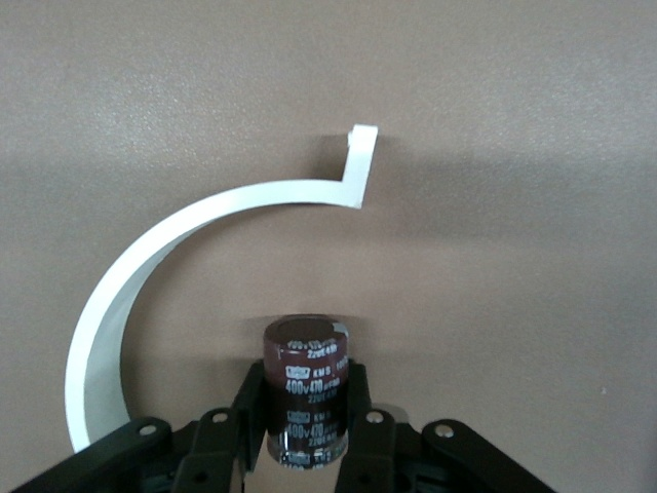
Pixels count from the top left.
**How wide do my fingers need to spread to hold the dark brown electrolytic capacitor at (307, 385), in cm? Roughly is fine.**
roughly 3 centimetres

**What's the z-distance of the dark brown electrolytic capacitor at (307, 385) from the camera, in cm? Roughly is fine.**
roughly 13 centimetres

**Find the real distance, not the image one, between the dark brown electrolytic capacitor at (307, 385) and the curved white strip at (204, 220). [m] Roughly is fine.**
roughly 0.06 metres

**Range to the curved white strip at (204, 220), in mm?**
roughly 122 millimetres

